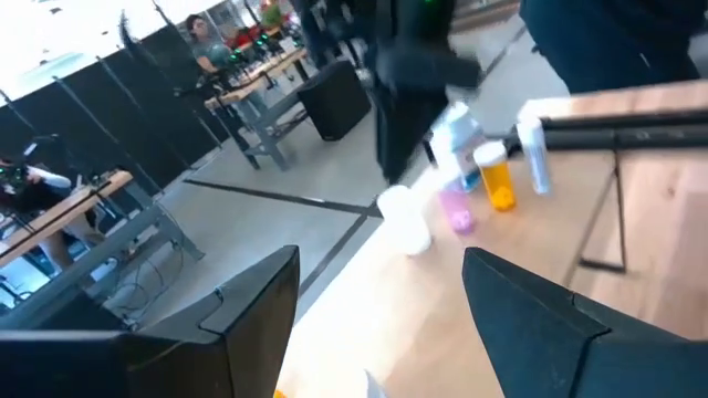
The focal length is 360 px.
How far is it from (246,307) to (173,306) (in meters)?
2.76

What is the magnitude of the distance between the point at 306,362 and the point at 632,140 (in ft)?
1.84

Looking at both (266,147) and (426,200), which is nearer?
(426,200)

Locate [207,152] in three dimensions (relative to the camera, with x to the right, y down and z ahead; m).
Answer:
(-1.746, -0.590, 4.184)

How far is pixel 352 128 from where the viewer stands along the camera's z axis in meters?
3.57

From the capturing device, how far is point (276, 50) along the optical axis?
3.43m

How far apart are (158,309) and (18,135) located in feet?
7.17

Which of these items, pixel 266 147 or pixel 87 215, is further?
pixel 266 147

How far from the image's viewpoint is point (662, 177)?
0.47m

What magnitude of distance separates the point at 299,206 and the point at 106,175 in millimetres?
1380

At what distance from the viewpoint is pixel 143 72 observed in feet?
12.04

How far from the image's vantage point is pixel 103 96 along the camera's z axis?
349.5cm

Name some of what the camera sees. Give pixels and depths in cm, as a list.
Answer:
- shelf bottles (456, 210): 35.6 cm

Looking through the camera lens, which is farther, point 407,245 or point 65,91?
point 65,91

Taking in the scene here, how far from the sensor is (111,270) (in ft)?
8.41

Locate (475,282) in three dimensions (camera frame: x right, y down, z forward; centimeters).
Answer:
(3.2, 2.2, 9.8)

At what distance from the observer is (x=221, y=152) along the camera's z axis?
500.6cm

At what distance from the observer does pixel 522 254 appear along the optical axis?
0.932 feet
